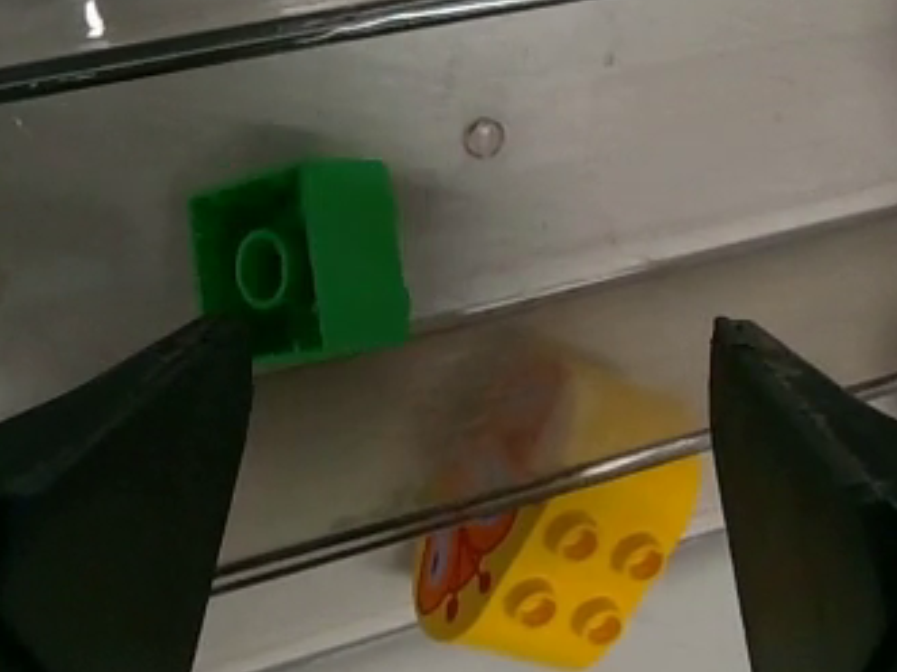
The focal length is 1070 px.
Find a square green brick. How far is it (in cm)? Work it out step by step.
Location: (296, 245)
Endpoints: (284, 169), (315, 359)
Size in the image = sqrt((315 - 284)^2 + (359 - 169)^2) = 193 px
Real size ≈ 3.2 cm
Distance from the camera = focal length * real size / size in the image = 1070 * 3.2 / 193 = 17.7 cm
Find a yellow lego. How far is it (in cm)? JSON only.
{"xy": [543, 583], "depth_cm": 20.5}
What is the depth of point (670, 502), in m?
0.21
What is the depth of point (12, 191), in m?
0.19
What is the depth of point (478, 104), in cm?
20.9
